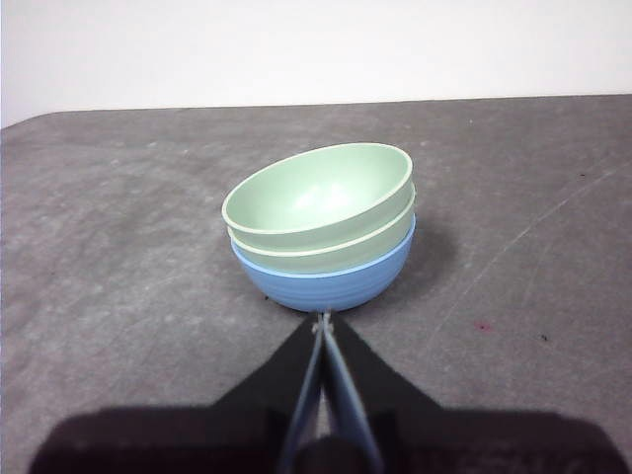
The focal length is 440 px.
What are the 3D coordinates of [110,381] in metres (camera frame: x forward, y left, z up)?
(0.291, 0.139, -0.095)

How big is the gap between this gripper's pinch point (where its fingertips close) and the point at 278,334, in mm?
186

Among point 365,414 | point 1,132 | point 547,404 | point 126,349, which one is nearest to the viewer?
point 365,414

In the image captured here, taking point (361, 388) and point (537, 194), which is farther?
point (537, 194)

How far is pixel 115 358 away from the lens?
30.8cm

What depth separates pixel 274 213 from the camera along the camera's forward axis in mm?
357

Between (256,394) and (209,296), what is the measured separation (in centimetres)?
28.5

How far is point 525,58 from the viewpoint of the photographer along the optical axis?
2.155 ft

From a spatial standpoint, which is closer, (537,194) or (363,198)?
(363,198)

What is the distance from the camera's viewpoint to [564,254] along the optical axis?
1.145 ft

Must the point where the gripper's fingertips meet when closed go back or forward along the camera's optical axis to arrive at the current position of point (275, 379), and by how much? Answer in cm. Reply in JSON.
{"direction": "back", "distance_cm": 4.5}

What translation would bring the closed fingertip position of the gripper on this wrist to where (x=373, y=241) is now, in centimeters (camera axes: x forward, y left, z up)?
(13.9, -3.1, 2.2)

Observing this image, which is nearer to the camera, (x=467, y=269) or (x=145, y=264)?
(x=467, y=269)

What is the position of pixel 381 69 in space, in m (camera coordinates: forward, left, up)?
(0.727, -0.094, 0.271)

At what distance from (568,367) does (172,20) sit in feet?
2.615

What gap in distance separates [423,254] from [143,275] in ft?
0.796

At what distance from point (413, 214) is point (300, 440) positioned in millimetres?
228

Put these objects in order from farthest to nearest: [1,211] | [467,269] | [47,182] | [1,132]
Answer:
[1,132] > [47,182] > [1,211] > [467,269]

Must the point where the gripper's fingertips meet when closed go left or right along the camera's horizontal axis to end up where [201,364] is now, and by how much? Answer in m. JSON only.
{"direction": "left", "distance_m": 0.080}

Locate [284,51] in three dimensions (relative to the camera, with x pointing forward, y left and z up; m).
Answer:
(0.755, 0.066, 0.311)

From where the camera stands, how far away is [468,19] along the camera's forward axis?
0.649 metres

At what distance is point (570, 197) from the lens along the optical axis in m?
0.420

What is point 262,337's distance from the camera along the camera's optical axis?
311 millimetres

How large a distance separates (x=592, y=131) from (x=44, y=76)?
99.3 centimetres

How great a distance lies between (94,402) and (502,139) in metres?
0.508

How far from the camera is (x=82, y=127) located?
842 mm

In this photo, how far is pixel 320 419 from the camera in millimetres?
249
